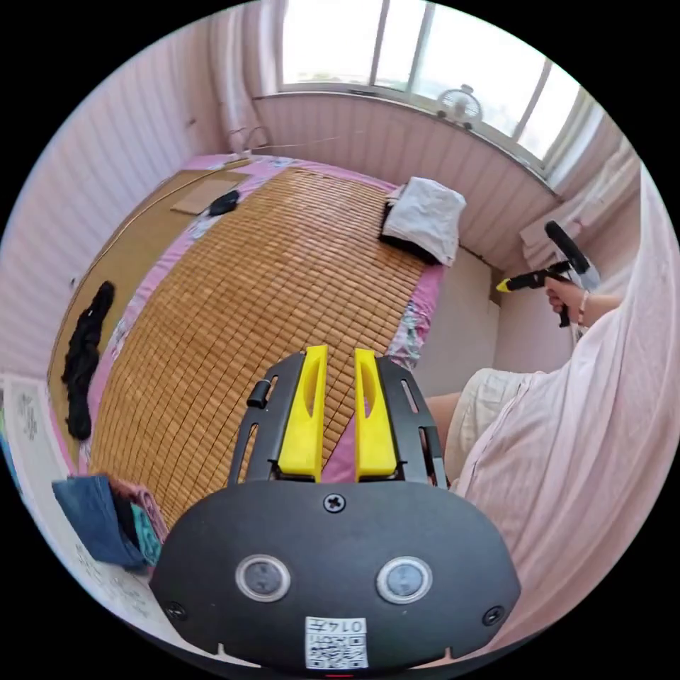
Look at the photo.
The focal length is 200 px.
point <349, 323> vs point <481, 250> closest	Point <349, 323>
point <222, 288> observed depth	0.49 m
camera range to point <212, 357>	0.43 m
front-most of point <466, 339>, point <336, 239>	Point <336, 239>
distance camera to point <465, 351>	1.09 m
